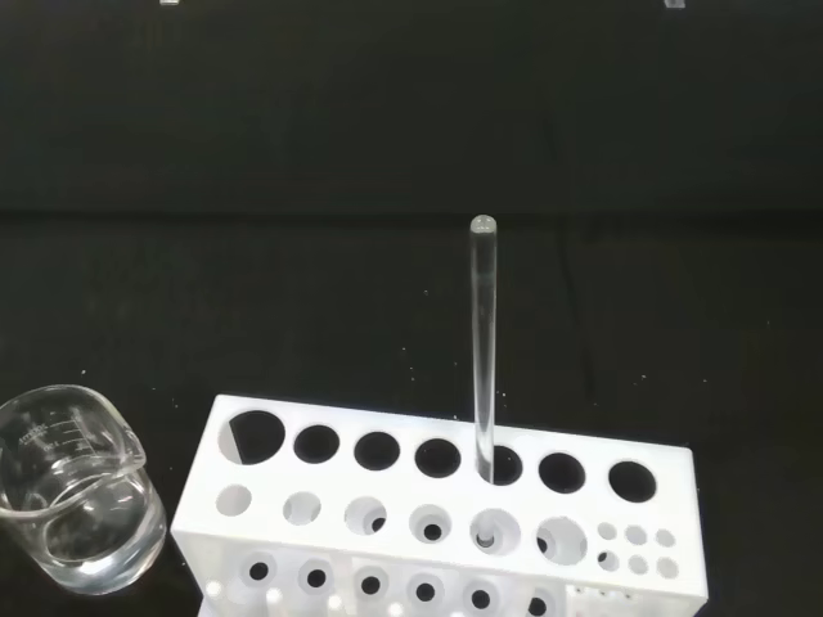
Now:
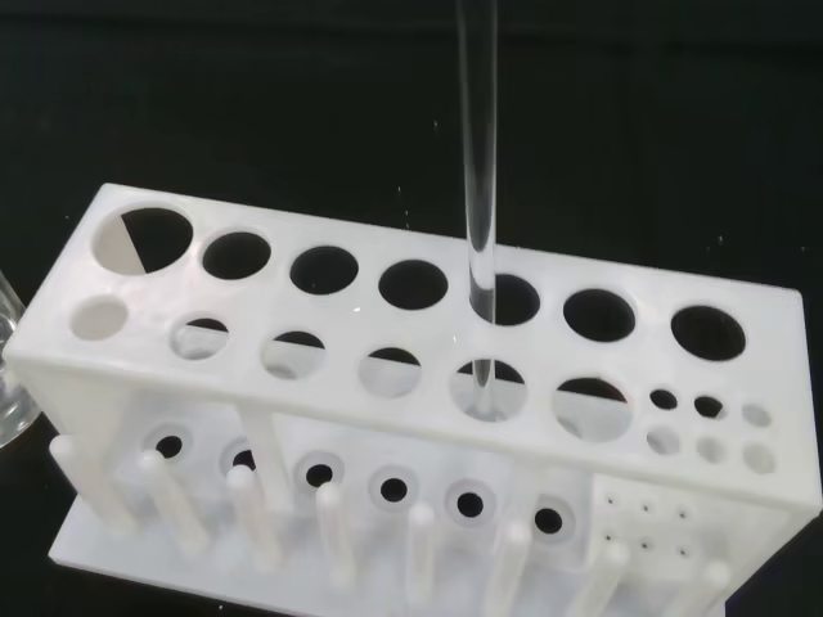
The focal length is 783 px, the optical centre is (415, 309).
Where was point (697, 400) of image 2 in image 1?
[627, 530]
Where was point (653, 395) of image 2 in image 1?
[599, 528]
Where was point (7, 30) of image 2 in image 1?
[76, 226]
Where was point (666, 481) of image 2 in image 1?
[612, 587]
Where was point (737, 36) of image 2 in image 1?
[648, 203]
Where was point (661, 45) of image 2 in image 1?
[591, 214]
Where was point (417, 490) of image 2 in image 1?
[441, 591]
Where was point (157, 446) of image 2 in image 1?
[249, 571]
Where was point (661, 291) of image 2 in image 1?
[601, 452]
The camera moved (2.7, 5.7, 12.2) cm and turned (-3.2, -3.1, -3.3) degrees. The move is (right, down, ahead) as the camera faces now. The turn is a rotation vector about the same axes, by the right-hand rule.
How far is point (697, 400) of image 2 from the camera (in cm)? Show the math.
In image 1: (627, 530)
Lens distortion: small
Without the rotation = (627, 530) rotated by (3.2, 3.1, 3.3) degrees = (658, 500)
Disparity in y = 500 - 400 = 100 px
Pixels from centre = 500 - 309 = 191 px
Depth = (focal length * move down - pixels from centre * move ahead) / disparity = (783 * 5.7 - 191 * 12.2) / 100 = (4463.1 - 2330.2) / 100 = 2132.9 / 100 = 21.3 cm
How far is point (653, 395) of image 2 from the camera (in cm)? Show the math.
In image 1: (599, 528)
Lens distortion: small
Without the rotation = (599, 528) rotated by (3.2, 3.1, 3.3) degrees = (630, 496)
Disparity in y = 496 - 395 = 101 px
Pixels from centre = 496 - 309 = 187 px
Depth = (focal length * move down - pixels from centre * move ahead) / disparity = (783 * 5.7 - 187 * 12.2) / 101 = (4463.1 - 2281.4) / 101 = 2181.7 / 101 = 21.6 cm
